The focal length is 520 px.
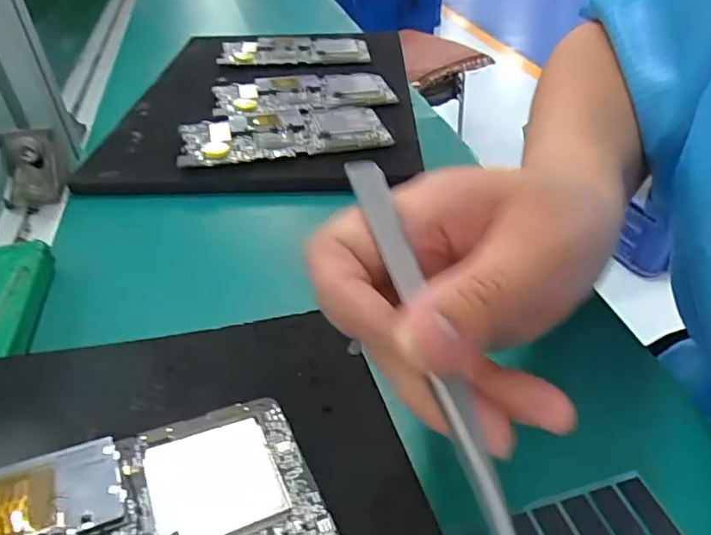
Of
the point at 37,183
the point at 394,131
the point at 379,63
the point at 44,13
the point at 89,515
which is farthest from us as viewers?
the point at 44,13

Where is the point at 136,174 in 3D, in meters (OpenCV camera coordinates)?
(-0.151, -0.064, 0.361)

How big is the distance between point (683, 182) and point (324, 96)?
0.971ft

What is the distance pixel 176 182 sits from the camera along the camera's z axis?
35.7 centimetres

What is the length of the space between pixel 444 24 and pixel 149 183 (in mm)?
2674

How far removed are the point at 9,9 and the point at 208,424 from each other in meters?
0.299

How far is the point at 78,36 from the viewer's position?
0.831 metres

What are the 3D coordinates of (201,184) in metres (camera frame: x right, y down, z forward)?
(-0.106, -0.057, 0.360)

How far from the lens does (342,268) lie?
153 mm

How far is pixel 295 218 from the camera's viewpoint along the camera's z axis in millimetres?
367

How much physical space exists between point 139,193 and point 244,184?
0.071 meters

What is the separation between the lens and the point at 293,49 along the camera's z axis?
541 millimetres

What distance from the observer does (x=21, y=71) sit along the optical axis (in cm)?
33.9

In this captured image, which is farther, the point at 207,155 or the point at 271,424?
the point at 207,155

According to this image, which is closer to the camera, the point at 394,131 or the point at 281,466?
the point at 281,466

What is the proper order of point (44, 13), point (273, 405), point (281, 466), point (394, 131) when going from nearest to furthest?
point (281, 466), point (273, 405), point (394, 131), point (44, 13)

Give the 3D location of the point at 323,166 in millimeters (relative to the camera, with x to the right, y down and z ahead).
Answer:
(-23, -70, 367)

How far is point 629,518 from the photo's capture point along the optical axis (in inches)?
7.60

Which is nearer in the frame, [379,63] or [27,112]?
[27,112]

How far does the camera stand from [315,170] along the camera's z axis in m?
0.363

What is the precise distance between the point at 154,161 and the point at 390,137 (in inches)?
6.72

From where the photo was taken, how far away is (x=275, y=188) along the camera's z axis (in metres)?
0.360

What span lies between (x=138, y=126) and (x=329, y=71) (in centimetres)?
18.3
